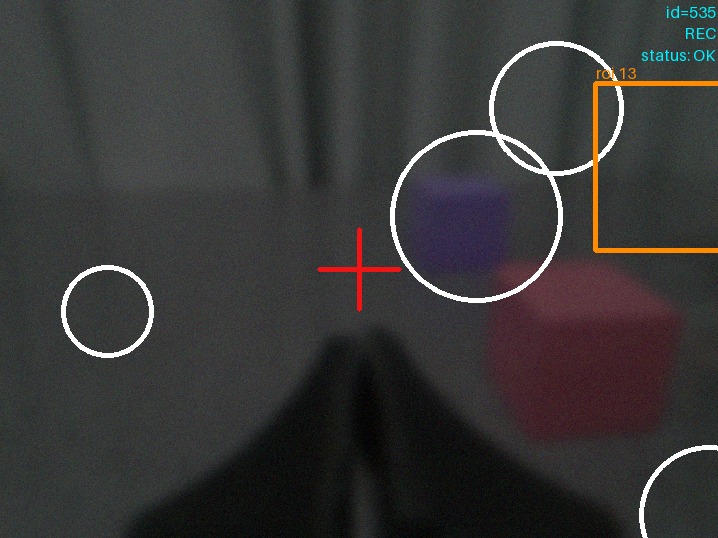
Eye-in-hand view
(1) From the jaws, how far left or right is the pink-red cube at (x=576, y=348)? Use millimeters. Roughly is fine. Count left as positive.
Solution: -92
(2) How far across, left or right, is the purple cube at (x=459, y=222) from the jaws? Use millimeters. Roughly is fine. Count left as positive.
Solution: -78
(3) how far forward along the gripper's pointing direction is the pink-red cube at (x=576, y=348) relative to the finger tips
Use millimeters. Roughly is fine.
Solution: 104
